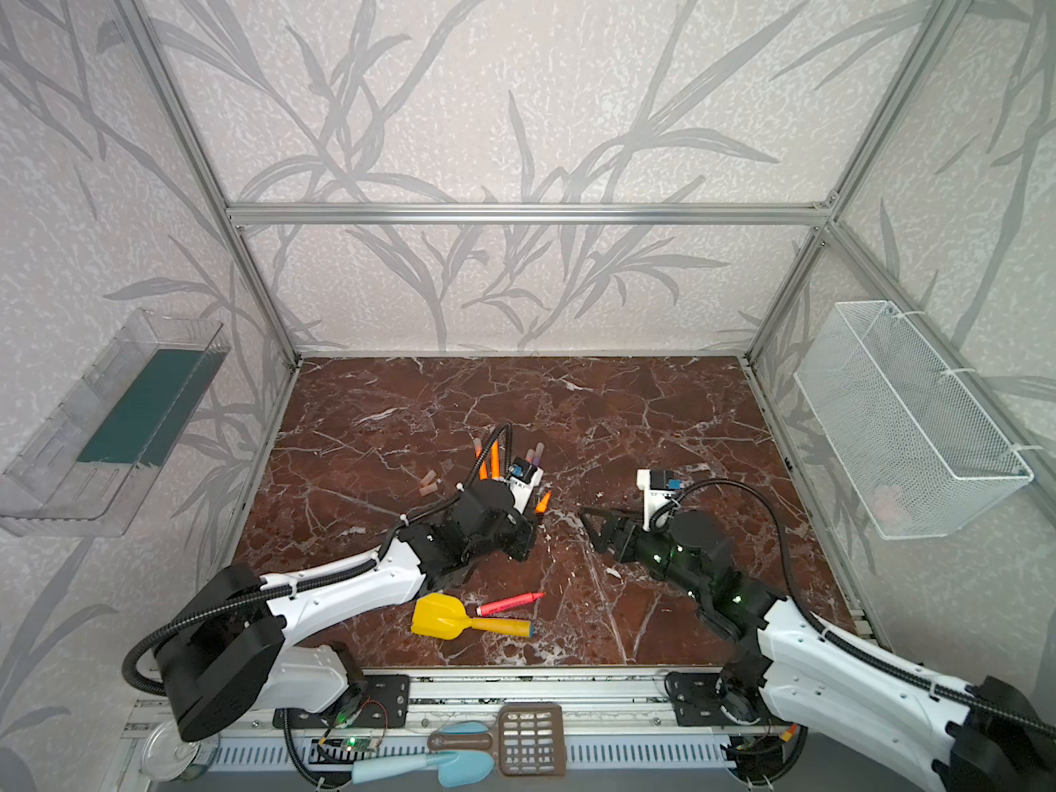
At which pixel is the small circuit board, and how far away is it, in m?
(360, 740), 0.722 m
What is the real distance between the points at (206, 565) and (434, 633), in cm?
47.5
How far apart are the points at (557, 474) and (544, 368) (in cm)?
30.3
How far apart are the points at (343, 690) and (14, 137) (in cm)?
78.1
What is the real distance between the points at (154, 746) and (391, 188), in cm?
96.7
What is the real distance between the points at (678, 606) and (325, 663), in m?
0.579
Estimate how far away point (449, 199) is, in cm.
97.1
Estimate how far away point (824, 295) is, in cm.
103.3
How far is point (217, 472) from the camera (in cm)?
97.5
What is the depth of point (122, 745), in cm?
72.1
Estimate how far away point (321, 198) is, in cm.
95.8
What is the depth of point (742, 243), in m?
1.049
